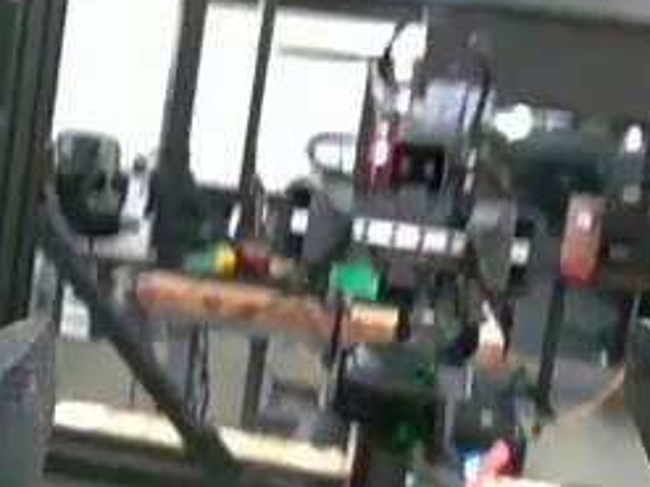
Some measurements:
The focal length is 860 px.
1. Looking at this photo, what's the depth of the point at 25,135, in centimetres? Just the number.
83.2
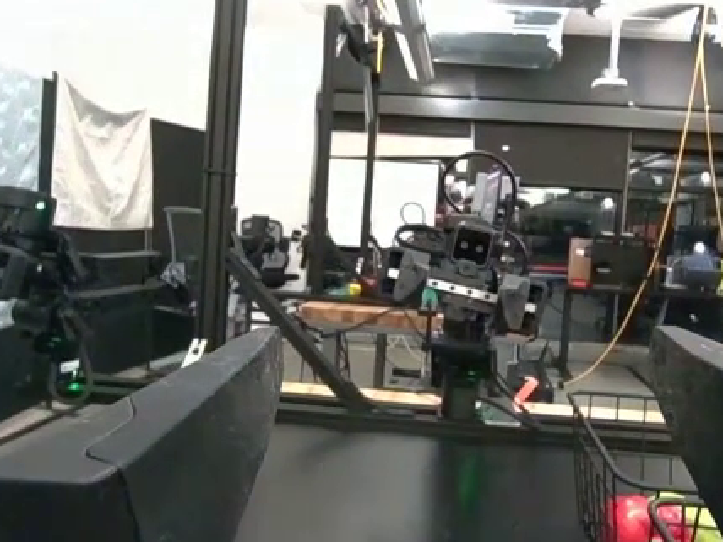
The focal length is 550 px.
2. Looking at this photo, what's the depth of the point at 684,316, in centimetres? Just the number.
395.4
